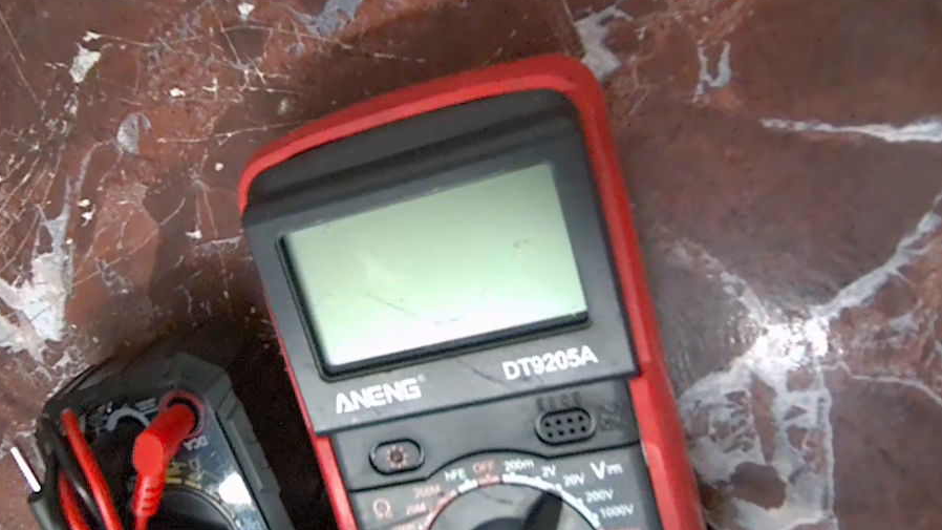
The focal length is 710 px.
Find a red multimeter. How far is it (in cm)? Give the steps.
Pixel: (433, 215)
Edge pixels: (336, 514), (679, 419)
Span in the image = √((679 - 336)² + (514 - 419)²) = 356 px
Real span ≈ 8.5 cm
Depth = focal length × real span / span in the image = 710 × 8.5 / 356 = 17.0 cm
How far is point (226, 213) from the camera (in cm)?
20.2
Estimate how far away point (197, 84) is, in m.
0.19
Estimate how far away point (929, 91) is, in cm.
15.9
